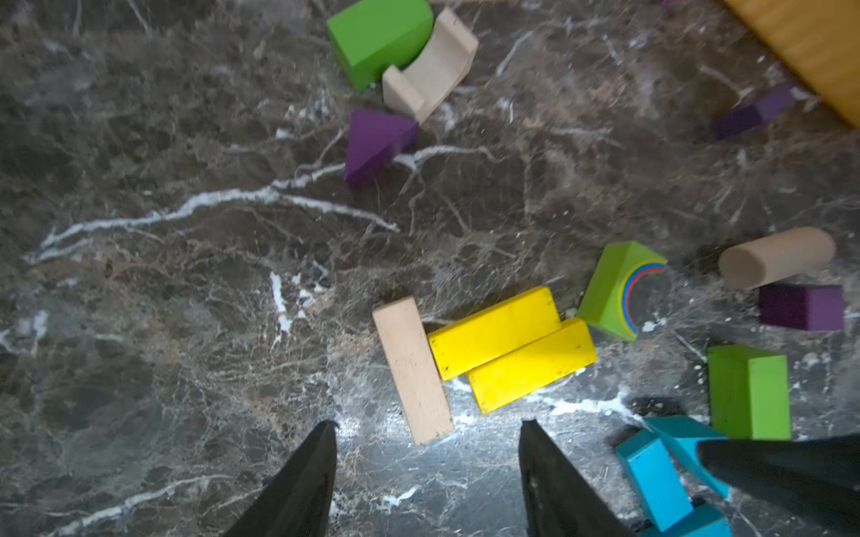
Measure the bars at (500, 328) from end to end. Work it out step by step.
Actual span ≈ 9.0 cm
Endpoints: (434, 358), (555, 305)
Apparent span = √((555 − 434)² + (358 − 305)²) = 132 px
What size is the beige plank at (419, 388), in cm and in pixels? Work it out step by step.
Actual span ≈ 9.0 cm
Endpoints: (391, 302), (436, 437)
Apparent span = √((436 − 391)² + (437 − 302)²) = 142 px
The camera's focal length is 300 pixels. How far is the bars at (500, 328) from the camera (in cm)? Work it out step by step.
Distance = focal length × actual span / apparent span = 300 × 9.0 / 132 = 20.5 cm
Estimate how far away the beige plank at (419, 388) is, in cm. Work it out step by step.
Distance = focal length × actual span / apparent span = 300 × 9.0 / 142 = 19.0 cm
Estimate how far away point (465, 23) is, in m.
0.22
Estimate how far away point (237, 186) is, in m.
0.20
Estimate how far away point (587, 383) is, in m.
0.23
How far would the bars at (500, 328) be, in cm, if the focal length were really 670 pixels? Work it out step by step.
Distance = focal length × actual span / apparent span = 670 × 9.0 / 132 = 45.7 cm
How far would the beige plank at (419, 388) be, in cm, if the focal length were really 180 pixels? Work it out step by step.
Distance = focal length × actual span / apparent span = 180 × 9.0 / 142 = 11.4 cm
